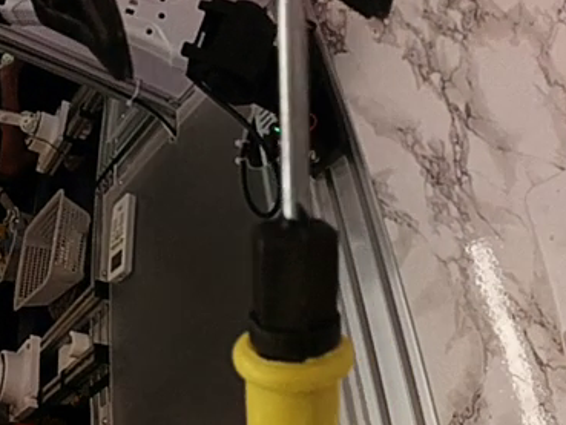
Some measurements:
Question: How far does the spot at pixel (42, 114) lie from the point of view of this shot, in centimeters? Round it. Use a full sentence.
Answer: Looking through the camera, the spot at pixel (42, 114) is about 128 centimeters away.

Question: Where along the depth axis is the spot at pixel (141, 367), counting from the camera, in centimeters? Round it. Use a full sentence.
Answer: Looking through the camera, the spot at pixel (141, 367) is about 66 centimeters away.

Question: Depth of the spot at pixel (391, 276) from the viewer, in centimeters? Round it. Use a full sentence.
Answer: The camera is separated from the spot at pixel (391, 276) by 41 centimeters.

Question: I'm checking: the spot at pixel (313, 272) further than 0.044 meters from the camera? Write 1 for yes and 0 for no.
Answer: 1

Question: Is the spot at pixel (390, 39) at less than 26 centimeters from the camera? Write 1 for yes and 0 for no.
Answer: 0

